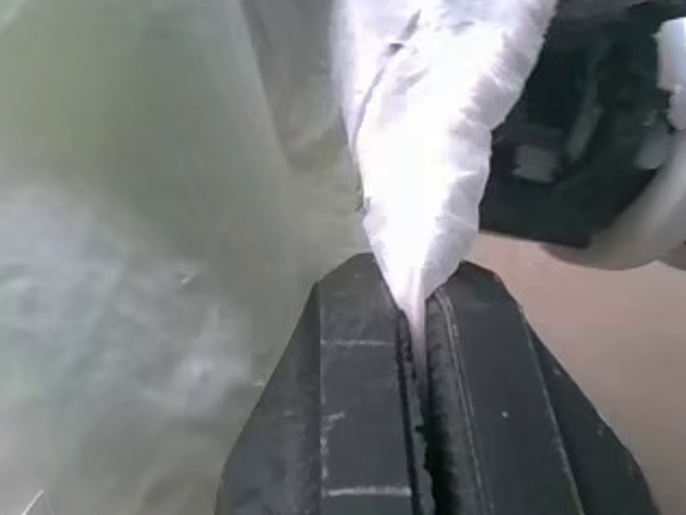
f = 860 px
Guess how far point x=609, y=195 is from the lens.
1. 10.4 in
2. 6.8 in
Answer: 2. 6.8 in
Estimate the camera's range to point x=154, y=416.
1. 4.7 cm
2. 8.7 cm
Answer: 2. 8.7 cm
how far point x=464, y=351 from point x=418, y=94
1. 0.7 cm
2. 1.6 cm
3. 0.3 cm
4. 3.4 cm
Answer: 4. 3.4 cm
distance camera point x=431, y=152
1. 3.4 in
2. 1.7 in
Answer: 1. 3.4 in
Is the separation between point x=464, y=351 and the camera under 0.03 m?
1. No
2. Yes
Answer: 1. No
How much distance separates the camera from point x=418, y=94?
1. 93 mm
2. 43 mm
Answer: 1. 93 mm
